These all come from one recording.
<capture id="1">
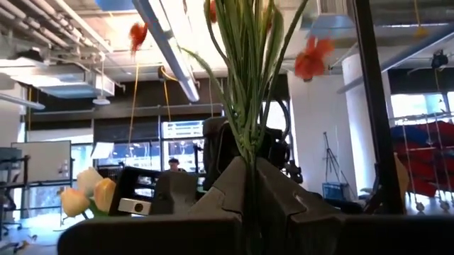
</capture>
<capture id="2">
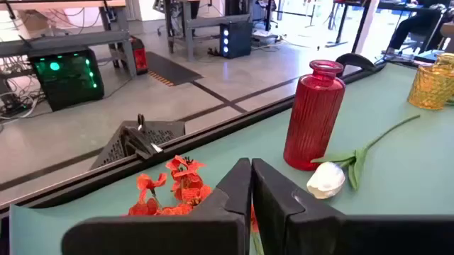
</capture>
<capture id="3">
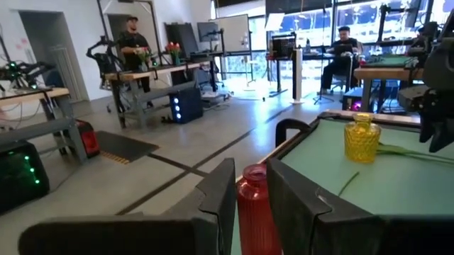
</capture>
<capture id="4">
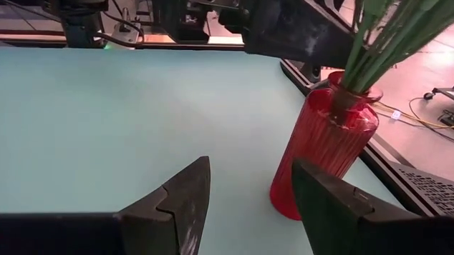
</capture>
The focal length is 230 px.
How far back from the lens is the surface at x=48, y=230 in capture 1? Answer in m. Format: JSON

{"result_m": 3.76}

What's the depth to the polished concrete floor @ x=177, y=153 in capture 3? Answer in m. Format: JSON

{"result_m": 2.58}

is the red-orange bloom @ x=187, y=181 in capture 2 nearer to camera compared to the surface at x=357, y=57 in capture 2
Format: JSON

{"result": true}

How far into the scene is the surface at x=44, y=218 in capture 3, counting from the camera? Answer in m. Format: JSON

{"result_m": 1.69}

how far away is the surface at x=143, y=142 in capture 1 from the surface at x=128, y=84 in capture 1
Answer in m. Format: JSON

{"result_m": 1.27}

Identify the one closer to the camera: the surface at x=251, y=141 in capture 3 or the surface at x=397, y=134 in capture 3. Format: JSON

{"result": "surface at x=397, y=134 in capture 3"}

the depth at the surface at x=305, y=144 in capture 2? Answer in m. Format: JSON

{"result_m": 0.28}

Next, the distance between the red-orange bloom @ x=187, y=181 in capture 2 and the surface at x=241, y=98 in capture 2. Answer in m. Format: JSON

{"result_m": 2.20}

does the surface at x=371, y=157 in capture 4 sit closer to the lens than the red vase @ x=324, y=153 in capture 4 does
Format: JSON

{"result": false}

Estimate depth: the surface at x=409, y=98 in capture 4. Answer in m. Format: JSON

{"result_m": 2.26}

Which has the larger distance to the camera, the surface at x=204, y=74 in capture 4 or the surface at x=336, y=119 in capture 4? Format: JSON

{"result": "surface at x=204, y=74 in capture 4"}

